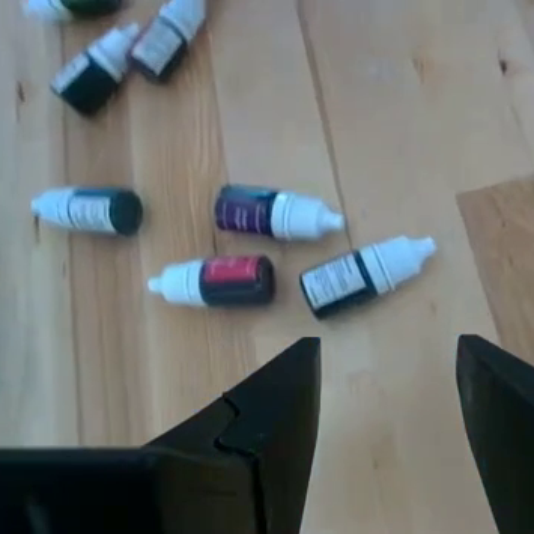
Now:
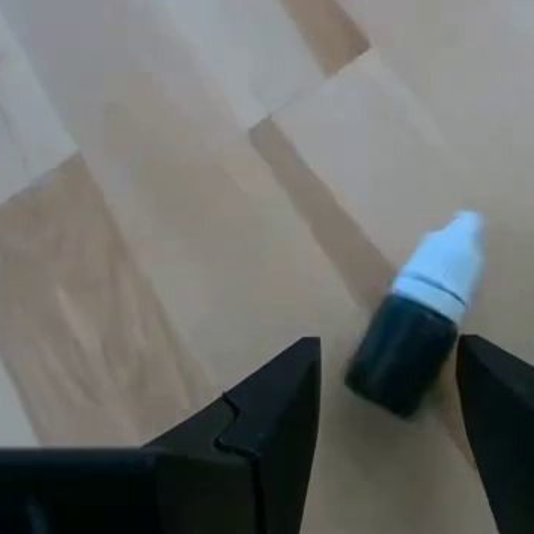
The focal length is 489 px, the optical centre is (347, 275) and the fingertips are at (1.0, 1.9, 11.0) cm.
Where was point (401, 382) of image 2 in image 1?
out of view
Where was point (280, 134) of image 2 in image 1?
out of view
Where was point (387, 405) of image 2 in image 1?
out of view
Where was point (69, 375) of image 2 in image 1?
out of view
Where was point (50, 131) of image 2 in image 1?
out of view
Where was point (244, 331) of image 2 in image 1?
out of view
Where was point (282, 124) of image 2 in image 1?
out of view
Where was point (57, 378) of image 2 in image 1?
[533, 330]
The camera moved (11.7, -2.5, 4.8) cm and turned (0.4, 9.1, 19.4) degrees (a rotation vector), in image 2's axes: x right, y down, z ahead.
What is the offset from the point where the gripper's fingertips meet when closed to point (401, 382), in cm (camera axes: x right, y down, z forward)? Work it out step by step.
Match in image 1: out of view, so can't triangulate
Depth by eye: about 10.0 cm
Right of the camera = (x - centre x) * depth / focal length = (401 - 347) * 10.0 / 489 = 1.1 cm
Down from the camera = (y - centre y) * depth / focal length = (382 - 275) * 10.0 / 489 = 2.2 cm
Offset = (right, down, depth) - fingertips = (1.1, 2.2, 10.0) - (1.0, 1.9, 11.0) = (0.1, 0.3, -1.0) cm
If I closed now, would that point be between the fingertips? yes
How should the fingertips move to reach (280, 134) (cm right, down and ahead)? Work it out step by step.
Match in image 1: out of view, so can't triangulate
Depth by eye: about 13.5 cm
Right of the camera = (x - centre x) * depth / focal length = (280 - 347) * 13.5 / 489 = -1.8 cm
Down from the camera = (y - centre y) * depth / focal length = (134 - 275) * 13.5 / 489 = -3.9 cm
Offset = (right, down, depth) - fingertips = (-1.8, -3.9, 13.5) - (1.0, 1.9, 11.0) = (-2.8, -5.8, 2.5) cm
If I closed now, would that point be between the fingertips? no
